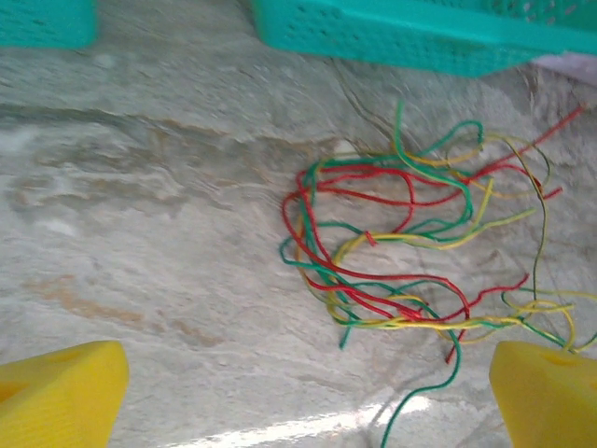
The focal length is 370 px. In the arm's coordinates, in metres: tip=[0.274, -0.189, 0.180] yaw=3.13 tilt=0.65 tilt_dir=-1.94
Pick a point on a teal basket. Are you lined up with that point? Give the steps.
Teal basket: at (465, 37)
Spot straight below the gripper: (247, 313)
Offset right in the image ≈ 0.103 m
Offset up in the image ≈ 0.150 m
Image right, in the arm's axes = (cos(yaw), sin(yaw)) = (cos(3.13), sin(3.13)) = (-1.000, 0.012)
Image up, in the arm's axes = (-sin(yaw), cos(yaw)) = (-0.012, -1.000)
Move = offset right · image right + offset up · image up = 0.103 · (-1.000, 0.012) + 0.150 · (-0.012, -1.000) = (-0.105, -0.149) m
New position = tip + move = (0.274, -0.189) + (-0.105, -0.149) = (0.169, -0.338) m
Distance to move = √((-0.105)² + (-0.149)²) = 0.182 m
Lined up (within 0.02 m)? 0.182 ≥ 0.02, so no
